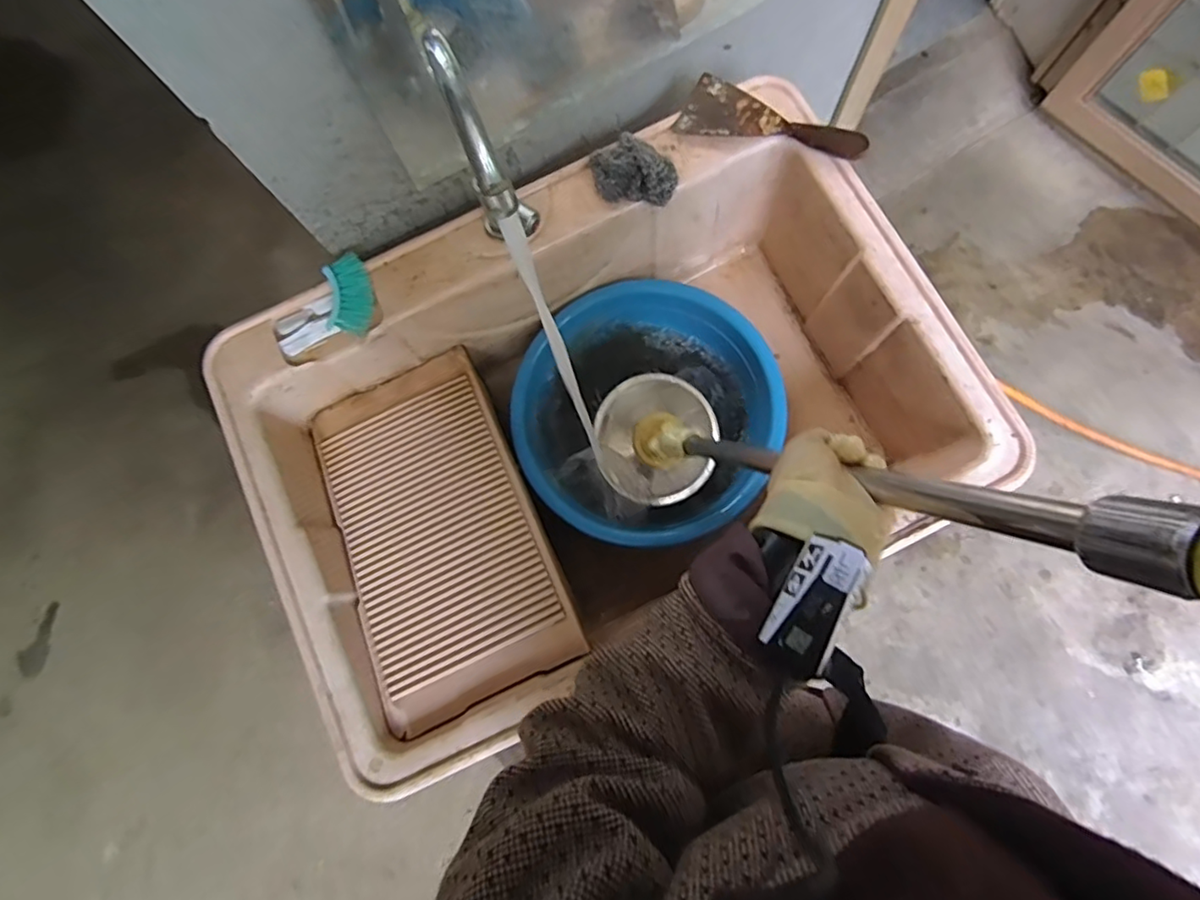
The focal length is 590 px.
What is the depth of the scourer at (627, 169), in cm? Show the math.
Opposite edges: (589, 169), (676, 169)
Real size: about 10.0 cm
Size in the image = 676 - 589 = 87 px
Depth = focal length * real size / size in the image = 590 * 10.0 / 87 = 67.8 cm
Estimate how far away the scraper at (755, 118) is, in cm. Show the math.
Opposite edges: (679, 111), (869, 141)
Real size: about 22.3 cm
Size in the image = sqrt((869 - 679)^2 + (141 - 111)^2) = 192 px
Depth = focal length * real size / size in the image = 590 * 22.3 / 192 = 68.5 cm
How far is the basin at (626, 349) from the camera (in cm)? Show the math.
Opposite edges: (508, 413), (788, 413)
Real size: about 37.6 cm
Size in the image = 788 - 508 = 280 px
Depth = focal length * real size / size in the image = 590 * 37.6 / 280 = 79.2 cm
